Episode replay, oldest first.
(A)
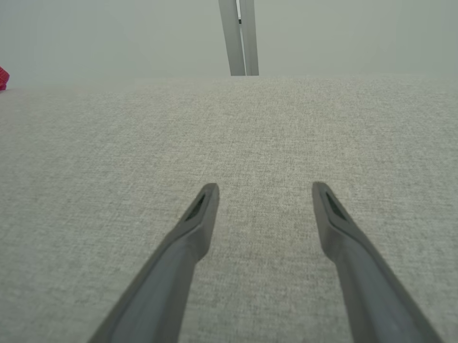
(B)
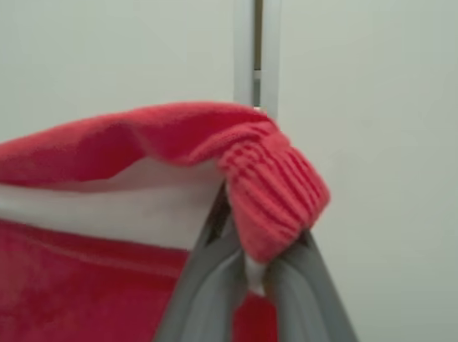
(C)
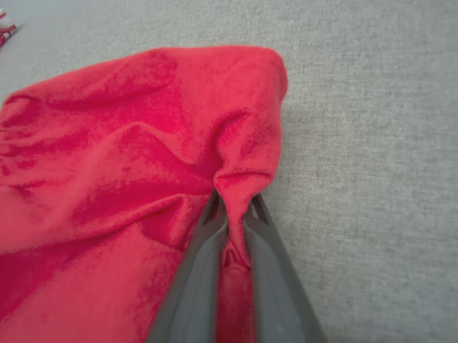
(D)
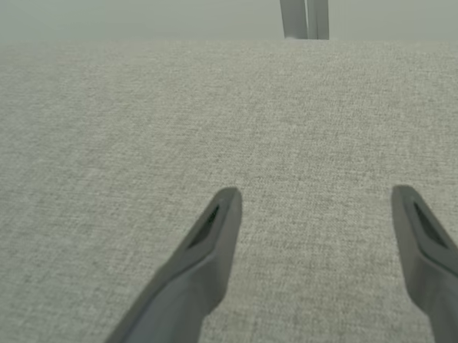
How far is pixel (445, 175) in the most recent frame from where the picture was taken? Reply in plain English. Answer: Pixel (445, 175) in the most recent frame sits about 14.5 centimeters away.
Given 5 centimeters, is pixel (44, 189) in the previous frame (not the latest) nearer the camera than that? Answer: No
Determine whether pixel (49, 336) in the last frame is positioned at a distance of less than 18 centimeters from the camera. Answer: Yes
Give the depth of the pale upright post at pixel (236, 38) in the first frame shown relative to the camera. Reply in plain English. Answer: Estimated at 55.2 centimeters.
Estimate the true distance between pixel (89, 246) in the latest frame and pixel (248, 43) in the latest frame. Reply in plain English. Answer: They're about 19.7 centimeters apart.
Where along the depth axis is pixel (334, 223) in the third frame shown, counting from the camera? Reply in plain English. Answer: About 9.3 centimeters.
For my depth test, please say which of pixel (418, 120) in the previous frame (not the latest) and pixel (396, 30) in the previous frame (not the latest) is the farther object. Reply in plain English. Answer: pixel (396, 30) in the previous frame (not the latest)
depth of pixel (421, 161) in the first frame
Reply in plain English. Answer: Pixel (421, 161) in the first frame sits about 12.9 centimeters away.
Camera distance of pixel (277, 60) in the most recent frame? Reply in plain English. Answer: The depth is 25.7 centimeters.
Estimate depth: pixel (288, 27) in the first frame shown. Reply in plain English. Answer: 49.8 centimeters, roughly.
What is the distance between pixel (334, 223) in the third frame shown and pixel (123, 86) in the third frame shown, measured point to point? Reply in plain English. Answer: Estimated: 10.8 centimeters.
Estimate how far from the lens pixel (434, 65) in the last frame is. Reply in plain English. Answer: Around 22.5 centimeters.
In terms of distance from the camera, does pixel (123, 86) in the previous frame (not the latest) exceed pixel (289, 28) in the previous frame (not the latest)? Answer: No
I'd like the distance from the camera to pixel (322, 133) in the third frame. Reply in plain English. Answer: I'd estimate 10.9 centimeters.
